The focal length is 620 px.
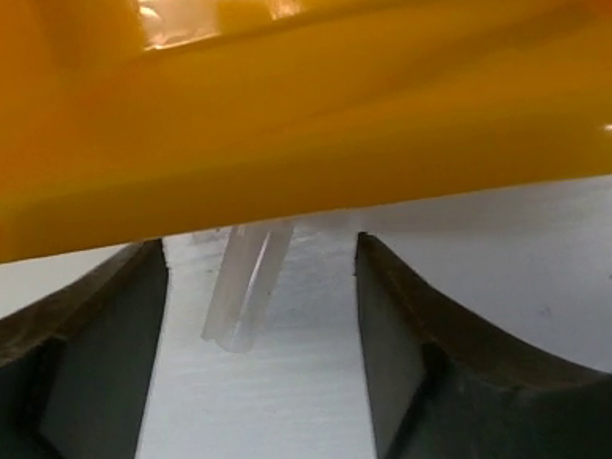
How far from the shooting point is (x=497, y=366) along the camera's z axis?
0.08 metres

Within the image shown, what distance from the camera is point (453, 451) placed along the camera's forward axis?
62 mm

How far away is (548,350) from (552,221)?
3.9 centimetres

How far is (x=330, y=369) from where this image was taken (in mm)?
180

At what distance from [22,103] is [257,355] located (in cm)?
9.5

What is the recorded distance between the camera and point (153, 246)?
13.3cm

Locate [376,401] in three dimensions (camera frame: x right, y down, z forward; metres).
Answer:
(0.012, 0.030, 0.114)

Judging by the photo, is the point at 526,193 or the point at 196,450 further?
the point at 196,450

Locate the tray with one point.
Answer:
(238,112)

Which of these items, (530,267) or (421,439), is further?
(530,267)

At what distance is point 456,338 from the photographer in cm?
8.8

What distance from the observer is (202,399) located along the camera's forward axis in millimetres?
189

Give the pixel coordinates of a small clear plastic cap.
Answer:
(246, 283)

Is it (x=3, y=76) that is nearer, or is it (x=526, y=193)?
(x=3, y=76)

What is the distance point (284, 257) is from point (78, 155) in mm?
88

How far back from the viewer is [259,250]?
164 mm

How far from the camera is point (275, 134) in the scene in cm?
7.2

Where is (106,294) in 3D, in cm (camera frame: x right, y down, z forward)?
(-3.3, 1.1, 10.3)

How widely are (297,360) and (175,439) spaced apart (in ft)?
0.17
